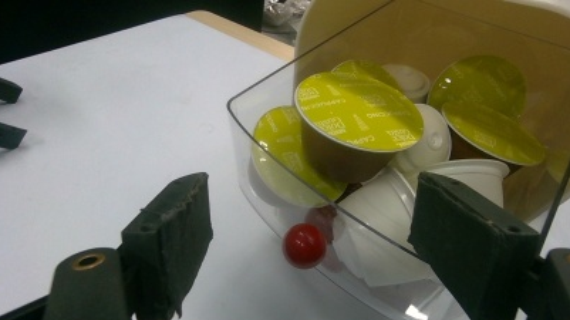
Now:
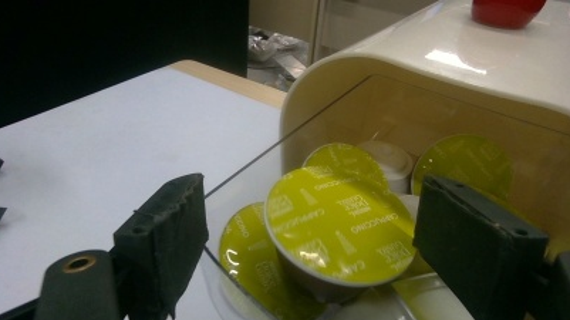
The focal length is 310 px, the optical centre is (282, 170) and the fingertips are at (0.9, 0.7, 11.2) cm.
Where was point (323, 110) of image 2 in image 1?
[344, 29]
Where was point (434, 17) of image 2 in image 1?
out of view
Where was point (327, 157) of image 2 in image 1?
[349, 69]
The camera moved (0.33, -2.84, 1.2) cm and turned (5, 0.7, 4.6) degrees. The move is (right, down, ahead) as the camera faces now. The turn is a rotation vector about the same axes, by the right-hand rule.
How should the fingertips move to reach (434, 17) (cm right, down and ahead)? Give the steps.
Match in image 1: out of view, so can't triangulate
Depth ~ 13.8 cm
Right of the camera = (x - centre x) * depth / focal length = (434 - 282) * 13.8 / 310 = 6.8 cm
Down from the camera = (y - centre y) * depth / focal length = (17 - 170) * 13.8 / 310 = -6.8 cm
Offset = (right, down, depth) - fingertips = (6.8, -6.8, 13.8) - (0.9, 0.7, 11.2) = (5.9, -7.5, 2.6) cm
Would the fingertips close on that exact spot? no
